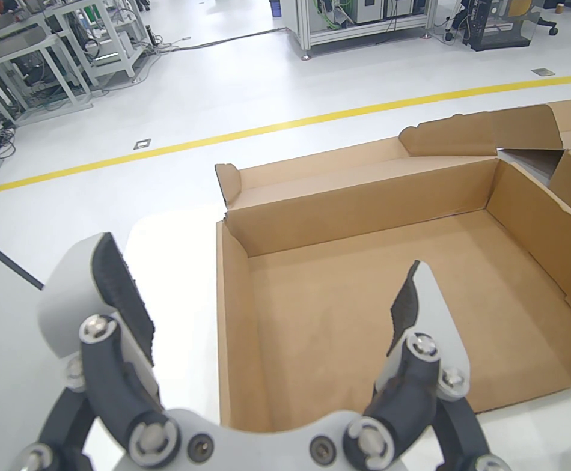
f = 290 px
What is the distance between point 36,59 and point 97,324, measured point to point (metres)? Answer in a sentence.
Measured in 3D, the distance from point 36,59 to point 97,324 is 4.71 metres.

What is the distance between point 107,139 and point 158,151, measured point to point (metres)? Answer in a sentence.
Measured in 3D, the distance from point 107,139 to point 158,151 is 0.67 metres.

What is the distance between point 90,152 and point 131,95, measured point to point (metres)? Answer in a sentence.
Measured in 3D, the distance from point 90,152 to point 131,95 is 1.08 metres.

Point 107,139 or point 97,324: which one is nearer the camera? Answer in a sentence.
Looking at point 107,139 and point 97,324, the camera sits closer to point 97,324.

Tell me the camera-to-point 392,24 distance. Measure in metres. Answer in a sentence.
The z-distance from the camera to point 392,24 is 2.81 metres.

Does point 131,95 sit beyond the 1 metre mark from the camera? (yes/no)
yes

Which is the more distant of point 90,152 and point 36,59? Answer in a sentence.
Seen from the camera, of point 90,152 and point 36,59 the further one is point 36,59.

